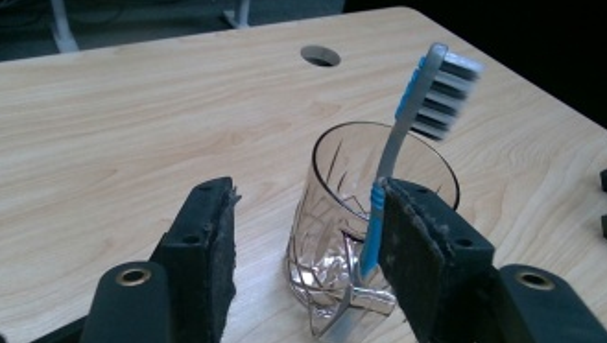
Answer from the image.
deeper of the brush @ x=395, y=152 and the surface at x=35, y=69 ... the surface at x=35, y=69
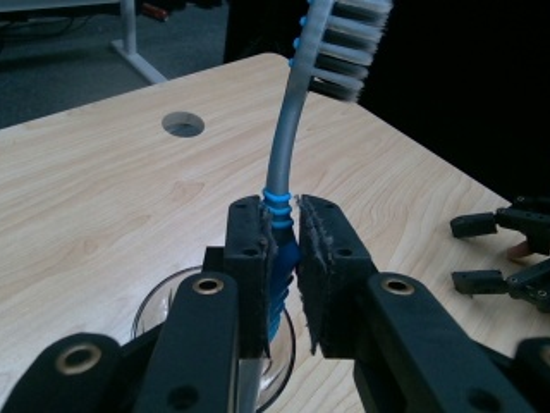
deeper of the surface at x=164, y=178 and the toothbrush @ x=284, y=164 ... the surface at x=164, y=178
